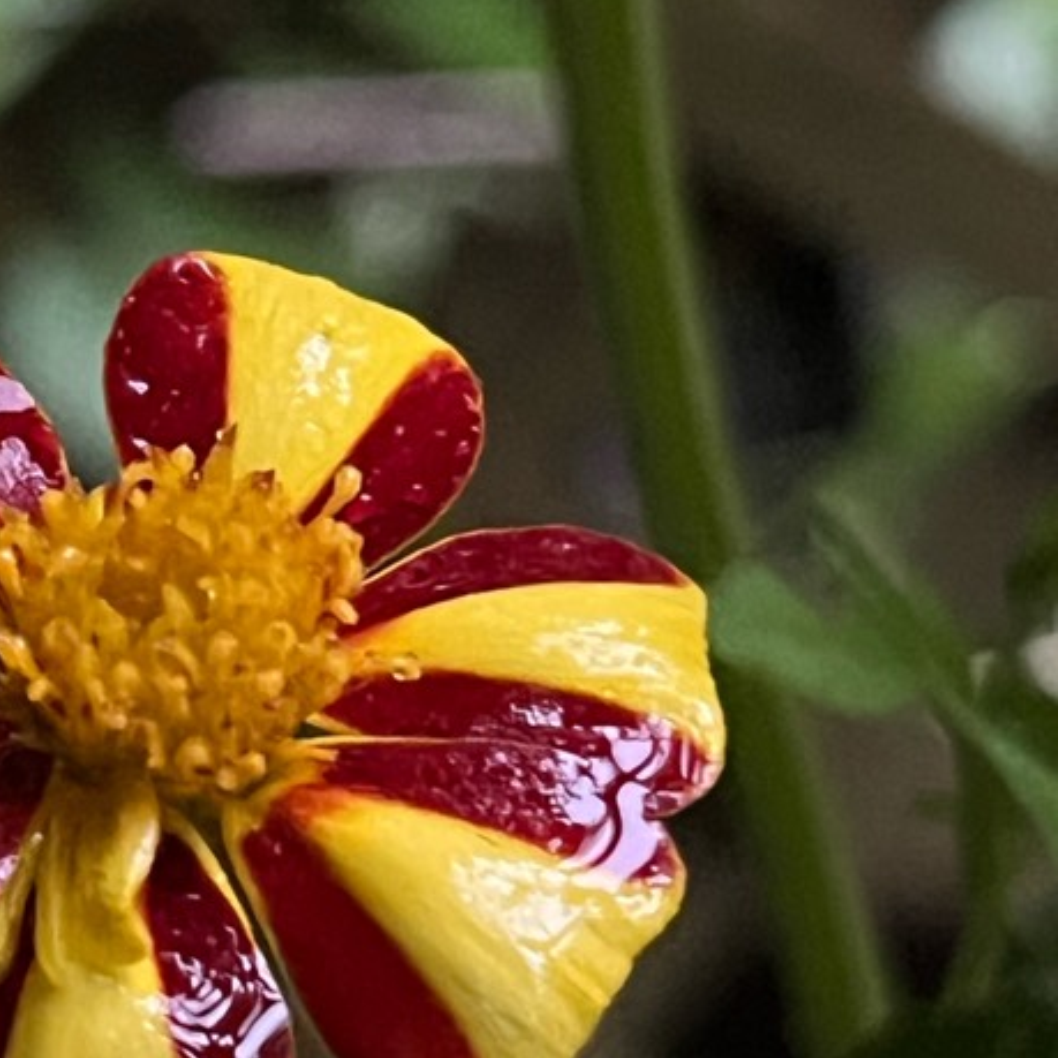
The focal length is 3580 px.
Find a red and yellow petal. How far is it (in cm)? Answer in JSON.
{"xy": [455, 907], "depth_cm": 11.4}
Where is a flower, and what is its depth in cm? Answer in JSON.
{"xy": [169, 743], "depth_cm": 11.8}
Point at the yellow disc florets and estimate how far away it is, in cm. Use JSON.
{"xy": [174, 621], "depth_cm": 11.9}
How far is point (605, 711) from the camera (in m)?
0.119
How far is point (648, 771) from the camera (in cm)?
11.8
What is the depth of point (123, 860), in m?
0.117
